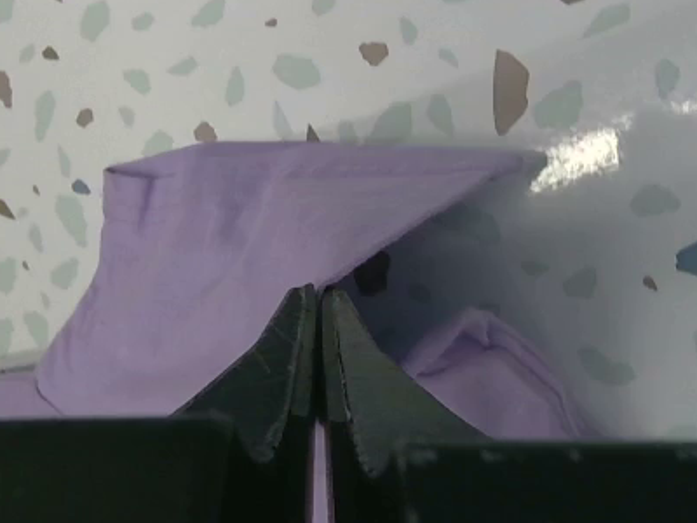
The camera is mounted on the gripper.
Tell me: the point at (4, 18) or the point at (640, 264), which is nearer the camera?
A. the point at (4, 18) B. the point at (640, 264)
B. the point at (640, 264)
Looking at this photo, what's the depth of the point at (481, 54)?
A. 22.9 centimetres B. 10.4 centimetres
A. 22.9 centimetres
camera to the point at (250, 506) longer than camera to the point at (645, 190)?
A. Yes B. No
B. No
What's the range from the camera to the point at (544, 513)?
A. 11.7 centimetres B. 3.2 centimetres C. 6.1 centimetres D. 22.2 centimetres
B. 3.2 centimetres
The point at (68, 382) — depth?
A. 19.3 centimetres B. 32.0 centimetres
B. 32.0 centimetres
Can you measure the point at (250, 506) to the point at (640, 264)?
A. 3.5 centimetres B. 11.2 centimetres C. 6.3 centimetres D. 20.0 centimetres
D. 20.0 centimetres
